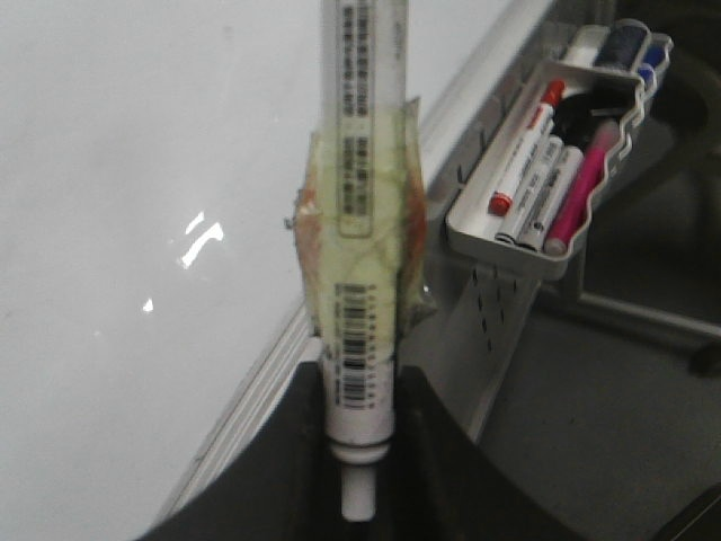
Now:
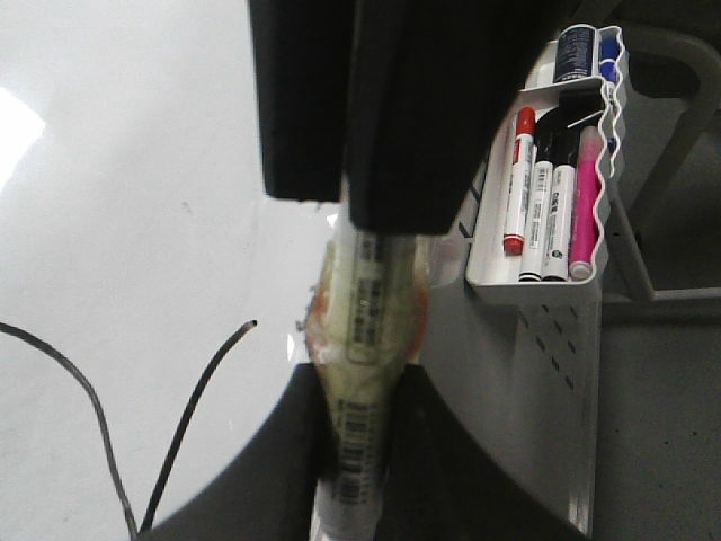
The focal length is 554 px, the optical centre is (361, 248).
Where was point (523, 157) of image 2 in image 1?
[538, 125]
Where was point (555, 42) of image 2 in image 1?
[606, 30]
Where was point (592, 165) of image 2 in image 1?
[600, 156]
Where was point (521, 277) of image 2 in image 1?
[496, 236]
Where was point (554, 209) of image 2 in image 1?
[551, 184]
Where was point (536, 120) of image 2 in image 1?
[563, 96]
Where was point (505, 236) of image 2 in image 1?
[495, 193]
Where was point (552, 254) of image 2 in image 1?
[534, 224]
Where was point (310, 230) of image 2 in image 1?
hidden
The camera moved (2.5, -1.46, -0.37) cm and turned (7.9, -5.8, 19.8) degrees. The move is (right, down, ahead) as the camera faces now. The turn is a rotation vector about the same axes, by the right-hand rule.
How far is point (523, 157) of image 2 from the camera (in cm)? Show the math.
Match in image 1: (538, 125)
Lens distortion: small
With the camera's turn undone = (538, 125) rotated by (-7.9, 5.8, -19.8) degrees = (555, 137)
Shift in x = 555 − 523 = 32 px
Pixels from centre = 555 − 361 = 194 px
Depth = (focal length × move right − pixels from centre × move ahead) ÷ shift = (554 × 2.5 − 194 × (-0.37)) ÷ 32 = (1385 − (-71.78)) ÷ 32 = 1456.78 ÷ 32 = 45.5 cm
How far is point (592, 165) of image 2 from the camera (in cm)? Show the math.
Match in image 1: (600, 156)
Lens distortion: small
With the camera's turn undone = (600, 156) rotated by (-7.9, 5.8, -19.8) degrees = (628, 143)
Shift in x = 628 − 592 = 36 px
Pixels from centre = 628 − 361 = 267 px
Depth = (focal length × move right − pixels from centre × move ahead) ÷ shift = (554 × 2.5 − 267 × (-0.37)) ÷ 36 = (1385 − (-98.79)) ÷ 36 = 1483.79 ÷ 36 = 41.2 cm
